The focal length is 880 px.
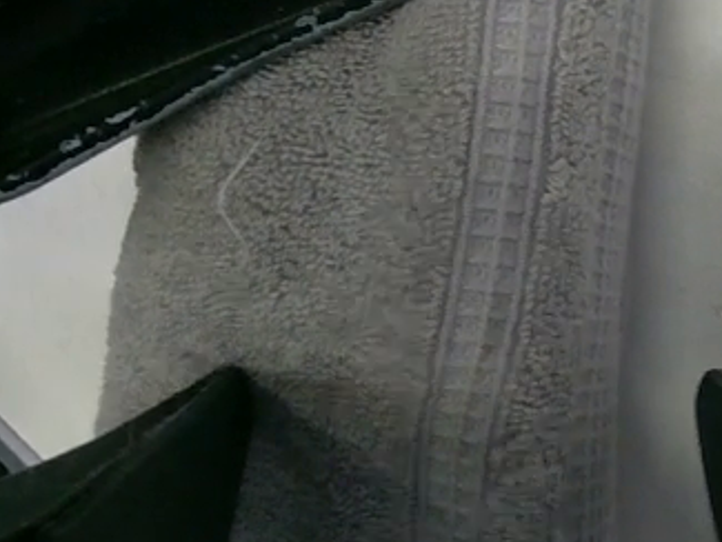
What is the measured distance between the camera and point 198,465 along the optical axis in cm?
12.8

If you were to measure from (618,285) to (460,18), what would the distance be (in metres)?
0.048

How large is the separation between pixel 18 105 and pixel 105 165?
6.33 inches

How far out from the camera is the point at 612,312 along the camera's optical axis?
0.135 metres

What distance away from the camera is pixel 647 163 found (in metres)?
0.162

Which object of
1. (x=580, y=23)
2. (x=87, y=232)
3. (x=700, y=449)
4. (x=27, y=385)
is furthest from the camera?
(x=27, y=385)

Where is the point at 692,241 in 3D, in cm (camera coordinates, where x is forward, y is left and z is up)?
(15.6, -6.1, 0.6)

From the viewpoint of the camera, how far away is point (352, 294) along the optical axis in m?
0.139

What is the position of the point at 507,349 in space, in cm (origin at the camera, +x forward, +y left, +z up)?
(12.8, -2.2, -1.2)

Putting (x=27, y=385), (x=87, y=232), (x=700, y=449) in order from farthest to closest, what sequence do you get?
(x=27, y=385) → (x=87, y=232) → (x=700, y=449)

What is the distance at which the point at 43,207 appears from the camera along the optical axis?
31.5 cm

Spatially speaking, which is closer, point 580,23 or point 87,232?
point 580,23

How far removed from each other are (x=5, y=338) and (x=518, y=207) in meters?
0.261

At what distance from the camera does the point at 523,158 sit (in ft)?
0.419

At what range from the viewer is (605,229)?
13.2 centimetres

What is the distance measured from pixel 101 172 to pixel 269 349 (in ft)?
0.542

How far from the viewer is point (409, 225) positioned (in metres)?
0.134

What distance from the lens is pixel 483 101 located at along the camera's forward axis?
0.128 metres

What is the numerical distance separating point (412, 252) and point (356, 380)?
0.072 ft

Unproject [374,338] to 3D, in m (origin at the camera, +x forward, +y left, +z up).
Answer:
(0.136, -0.002, -0.010)

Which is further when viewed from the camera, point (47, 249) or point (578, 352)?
point (47, 249)

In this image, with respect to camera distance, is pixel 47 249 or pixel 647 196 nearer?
pixel 647 196

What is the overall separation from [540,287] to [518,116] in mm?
26
